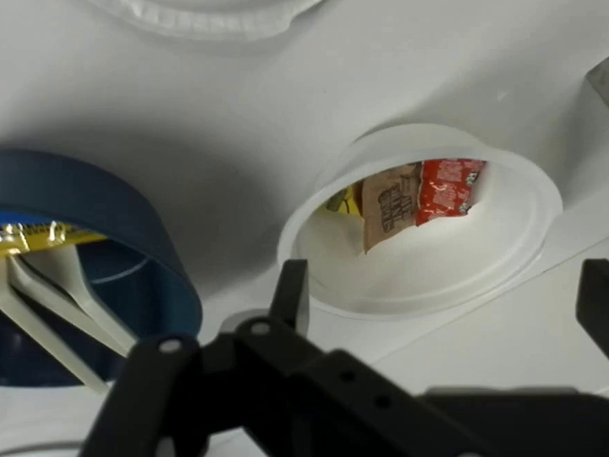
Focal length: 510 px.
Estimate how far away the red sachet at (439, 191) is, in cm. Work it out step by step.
Physical size: about 3.1 cm
Opposite edges: (420, 189), (472, 195)
Size in pixels = sqrt((472 - 420)^2 + (195 - 189)^2) = 52 px
Depth = focal length * physical size / size in pixels = 510 * 3.1 / 52 = 30.4 cm
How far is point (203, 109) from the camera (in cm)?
25.1
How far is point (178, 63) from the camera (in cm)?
22.9
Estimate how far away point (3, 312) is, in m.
0.29
